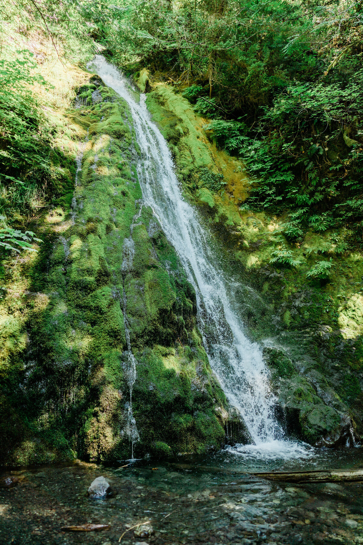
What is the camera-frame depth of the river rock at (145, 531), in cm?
227.3
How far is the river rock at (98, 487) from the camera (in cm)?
291.4
